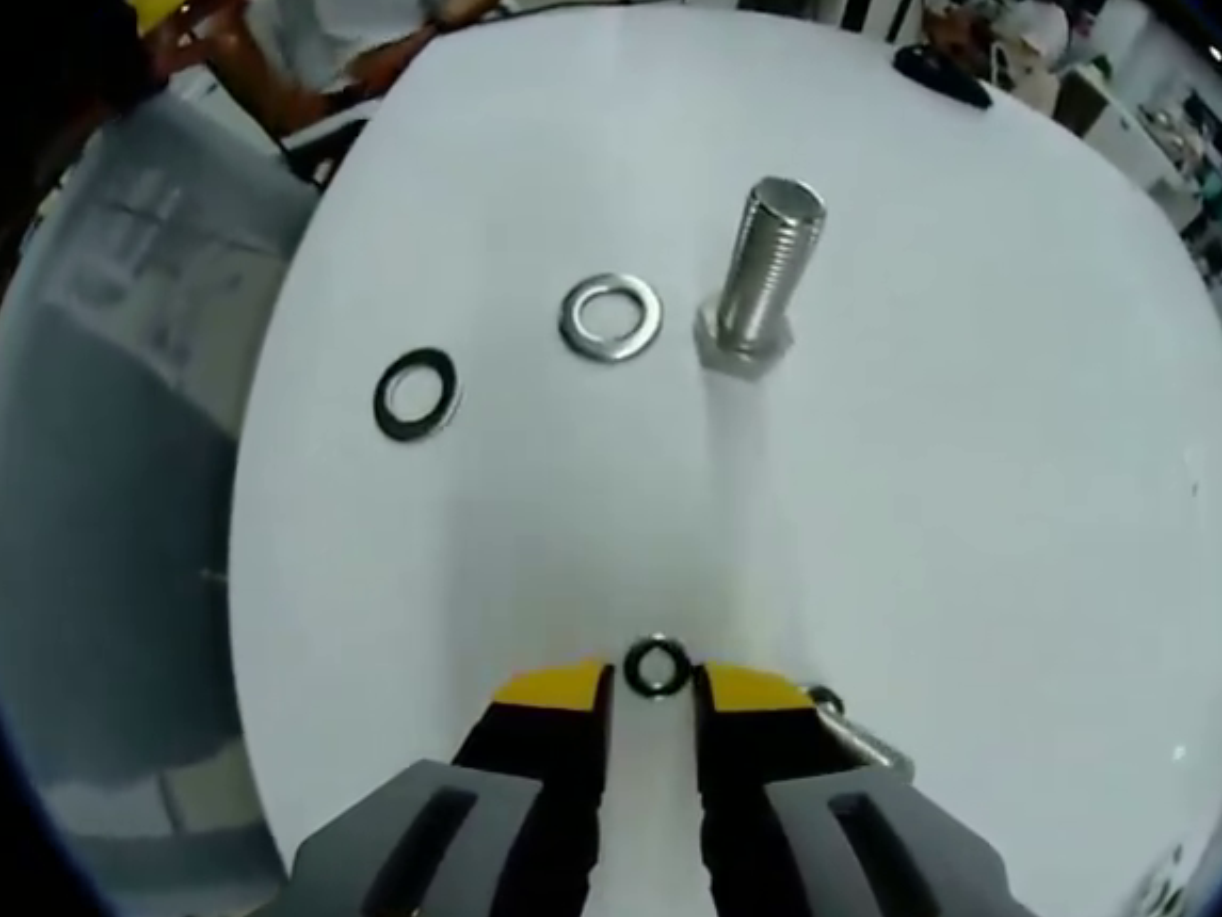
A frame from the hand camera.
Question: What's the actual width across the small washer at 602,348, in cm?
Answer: 3.5 centimeters

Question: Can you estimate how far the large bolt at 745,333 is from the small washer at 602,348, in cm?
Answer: 4.7 centimeters

